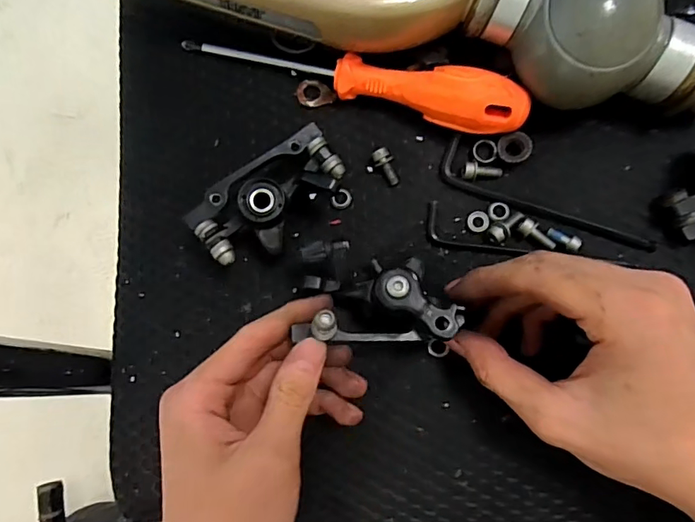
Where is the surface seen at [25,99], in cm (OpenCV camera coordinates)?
(-53.6, -26.8, 80.5)

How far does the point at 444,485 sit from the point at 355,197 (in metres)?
0.162

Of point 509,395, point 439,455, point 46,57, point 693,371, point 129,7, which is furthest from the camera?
point 46,57

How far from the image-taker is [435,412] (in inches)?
10.50

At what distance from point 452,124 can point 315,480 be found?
208mm

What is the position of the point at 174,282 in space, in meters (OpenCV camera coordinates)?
(-0.100, 0.012, 0.283)

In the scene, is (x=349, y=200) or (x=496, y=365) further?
(x=349, y=200)

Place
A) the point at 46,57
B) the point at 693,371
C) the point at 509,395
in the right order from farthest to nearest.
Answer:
the point at 46,57 → the point at 509,395 → the point at 693,371

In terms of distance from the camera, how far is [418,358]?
0.270 meters

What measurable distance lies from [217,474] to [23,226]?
2.614 feet

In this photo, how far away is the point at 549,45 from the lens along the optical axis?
0.241 metres

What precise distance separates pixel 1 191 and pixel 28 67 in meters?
0.212

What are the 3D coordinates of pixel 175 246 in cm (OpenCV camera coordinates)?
(-10.1, -0.9, 28.7)

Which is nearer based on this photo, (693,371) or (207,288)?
(693,371)

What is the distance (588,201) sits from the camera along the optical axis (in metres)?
0.277

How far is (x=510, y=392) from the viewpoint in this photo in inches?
8.93

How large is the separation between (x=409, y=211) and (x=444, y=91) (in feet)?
0.219

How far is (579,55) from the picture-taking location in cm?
23.6

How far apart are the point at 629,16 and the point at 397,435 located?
0.235 meters

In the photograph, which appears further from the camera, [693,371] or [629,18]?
[629,18]

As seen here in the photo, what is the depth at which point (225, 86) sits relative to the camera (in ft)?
0.969

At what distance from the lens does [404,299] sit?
0.236 m

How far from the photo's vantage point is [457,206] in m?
0.284
